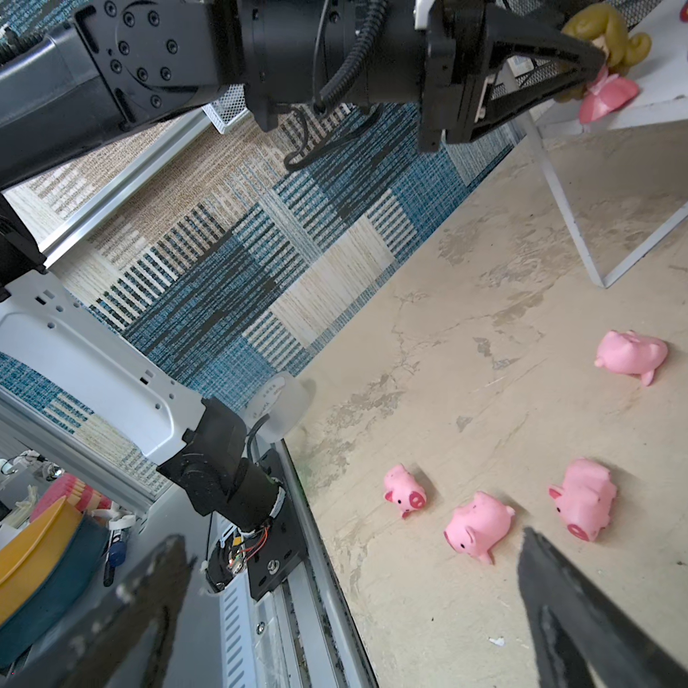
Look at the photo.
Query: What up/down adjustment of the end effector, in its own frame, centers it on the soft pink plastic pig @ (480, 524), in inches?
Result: Down by 6 inches.
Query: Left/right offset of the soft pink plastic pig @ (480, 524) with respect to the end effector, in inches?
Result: Right by 4 inches.
